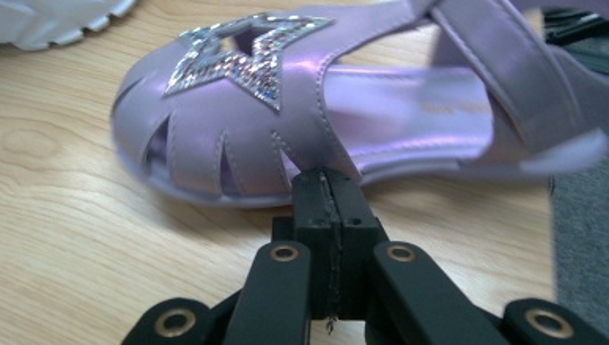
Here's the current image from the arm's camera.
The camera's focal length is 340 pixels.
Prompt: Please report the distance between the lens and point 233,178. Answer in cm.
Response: 11.3 centimeters

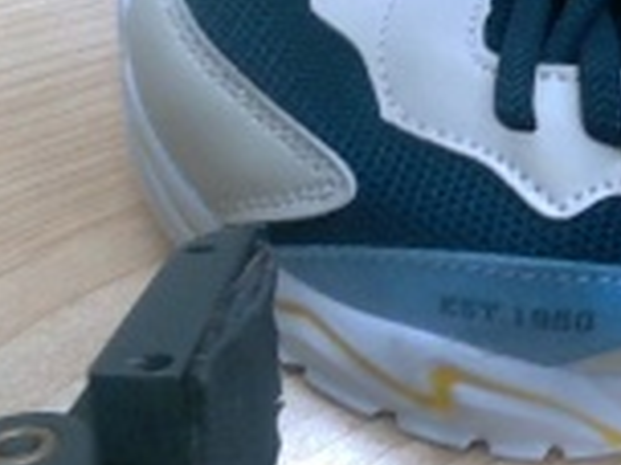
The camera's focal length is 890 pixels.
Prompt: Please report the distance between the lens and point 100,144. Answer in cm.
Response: 19.3 centimeters

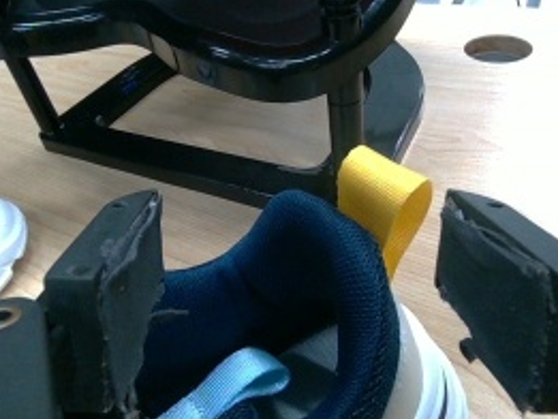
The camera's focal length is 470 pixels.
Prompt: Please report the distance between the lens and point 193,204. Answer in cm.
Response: 28.9 centimeters

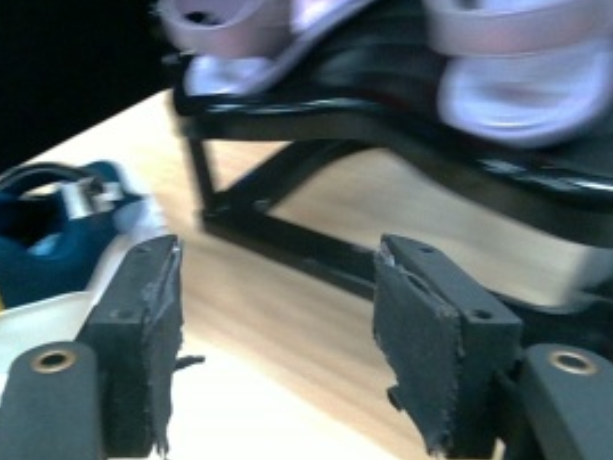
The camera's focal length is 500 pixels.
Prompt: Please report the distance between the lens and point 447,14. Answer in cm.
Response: 17.7 centimeters

